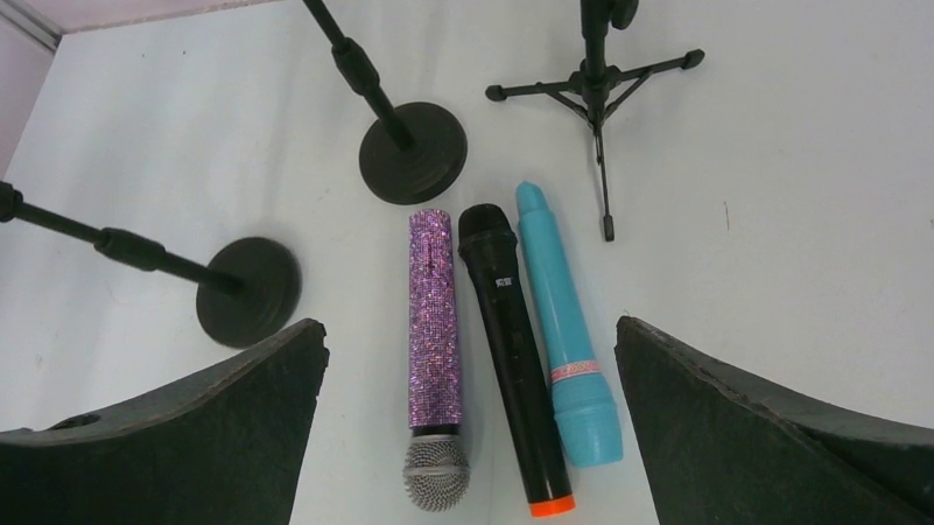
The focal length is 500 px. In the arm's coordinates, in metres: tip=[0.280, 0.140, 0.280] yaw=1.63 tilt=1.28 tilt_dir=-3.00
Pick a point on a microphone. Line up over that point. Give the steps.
Microphone: pixel (436, 468)
Spot straight below the gripper: (558, 414)
Error right in the picture ≈ -0.085 m
Error up in the picture ≈ -0.037 m
Picture right, in the arm's axes = (cos(yaw), sin(yaw)) = (cos(1.63), sin(1.63)) = (-0.059, 0.998)
Picture up, in the arm's axes = (-sin(yaw), cos(yaw)) = (-0.998, -0.059)
Move = error right · picture right + error up · picture up = -0.085 · (-0.059, 0.998) + (-0.037) · (-0.998, -0.059) = (0.042, -0.083) m
Goal = tip + move = (0.280, 0.140) + (0.042, -0.083) = (0.322, 0.057) m
Length of the move = √(0.042² + (-0.083)²) = 0.093 m
Lined up to begin with (within 0.02 m)? 0.093 ≥ 0.02, so no
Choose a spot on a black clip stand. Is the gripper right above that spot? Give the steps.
Black clip stand: pixel (413, 151)
Spot straight below the gripper: (558, 414)
Error right in the picture ≈ -0.123 m
Error up in the picture ≈ 0.248 m
Picture right, in the arm's axes = (cos(yaw), sin(yaw)) = (cos(1.63), sin(1.63)) = (-0.059, 0.998)
Picture up, in the arm's axes = (-sin(yaw), cos(yaw)) = (-0.998, -0.059)
Move = error right · picture right + error up · picture up = -0.123 · (-0.059, 0.998) + 0.248 · (-0.998, -0.059) = (-0.240, -0.137) m
Goal = tip + move = (0.280, 0.140) + (-0.240, -0.137) = (0.040, 0.003) m
Length of the move = √((-0.240)² + (-0.137)²) = 0.276 m
Lined up (within 0.02 m)? 0.276 ≥ 0.02, so no
